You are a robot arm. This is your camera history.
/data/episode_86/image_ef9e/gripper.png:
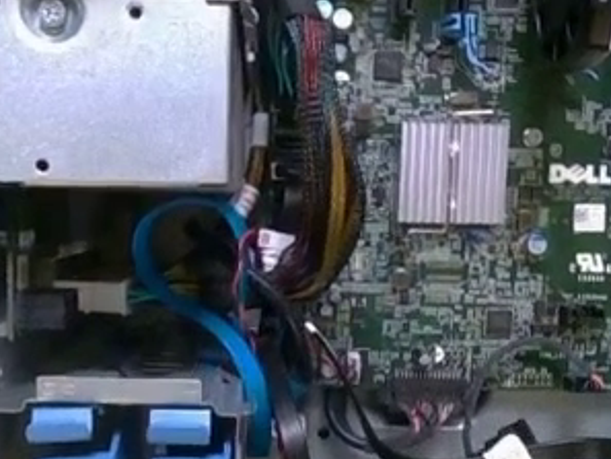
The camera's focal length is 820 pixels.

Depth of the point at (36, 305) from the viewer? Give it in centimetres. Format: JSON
{"answer_cm": 22.3}
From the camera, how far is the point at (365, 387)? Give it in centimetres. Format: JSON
{"answer_cm": 35.0}
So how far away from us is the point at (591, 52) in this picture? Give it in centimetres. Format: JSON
{"answer_cm": 28.4}
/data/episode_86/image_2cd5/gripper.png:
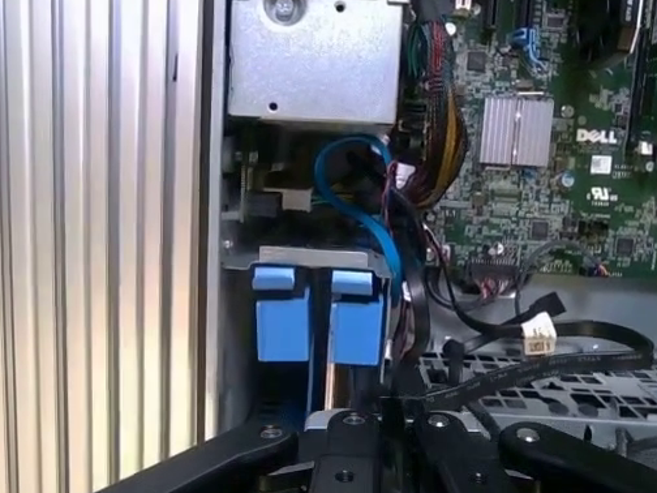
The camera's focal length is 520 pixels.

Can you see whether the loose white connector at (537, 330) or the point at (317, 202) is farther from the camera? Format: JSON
{"answer": "loose white connector at (537, 330)"}
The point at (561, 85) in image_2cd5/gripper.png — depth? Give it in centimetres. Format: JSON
{"answer_cm": 31.8}
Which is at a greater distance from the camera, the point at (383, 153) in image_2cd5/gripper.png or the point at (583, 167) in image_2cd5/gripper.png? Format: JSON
{"answer": "point at (583, 167) in image_2cd5/gripper.png"}
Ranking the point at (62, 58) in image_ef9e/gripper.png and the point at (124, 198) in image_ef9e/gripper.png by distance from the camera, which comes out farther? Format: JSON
{"answer": "point at (124, 198) in image_ef9e/gripper.png"}
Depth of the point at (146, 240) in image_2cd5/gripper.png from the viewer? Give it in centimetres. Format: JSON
{"answer_cm": 36.9}
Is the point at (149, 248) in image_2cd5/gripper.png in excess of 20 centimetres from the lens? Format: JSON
{"answer": true}
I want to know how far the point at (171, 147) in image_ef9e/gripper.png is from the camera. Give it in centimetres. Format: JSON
{"answer_cm": 19.8}
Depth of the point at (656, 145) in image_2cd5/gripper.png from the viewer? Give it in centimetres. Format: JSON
{"answer_cm": 30.5}
